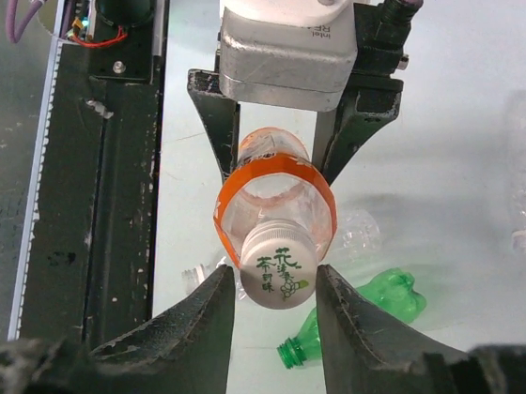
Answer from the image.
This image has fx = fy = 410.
The physical width of the white cap at (279, 261) comes out to 2.8 cm.
Given the green bottle and the white cap at (279, 261), the farther one from the lens is the green bottle.
